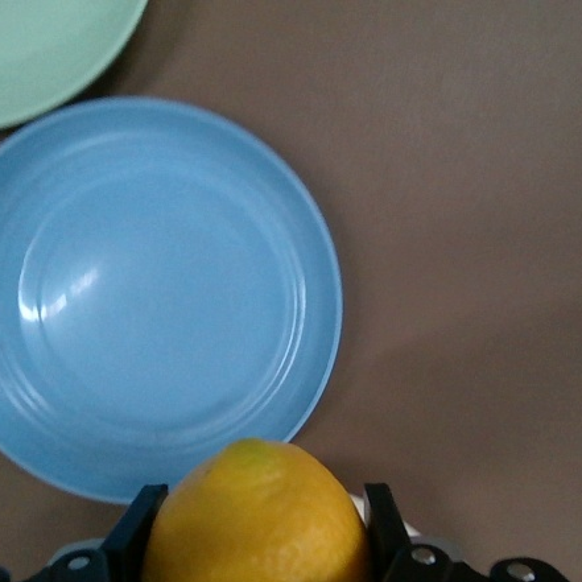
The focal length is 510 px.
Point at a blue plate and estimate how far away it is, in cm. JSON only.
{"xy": [139, 296], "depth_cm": 26.0}
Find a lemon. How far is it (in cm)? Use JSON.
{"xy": [259, 547], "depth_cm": 11.8}
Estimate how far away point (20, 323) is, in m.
0.257
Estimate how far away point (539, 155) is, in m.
0.270
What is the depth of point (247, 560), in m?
0.117
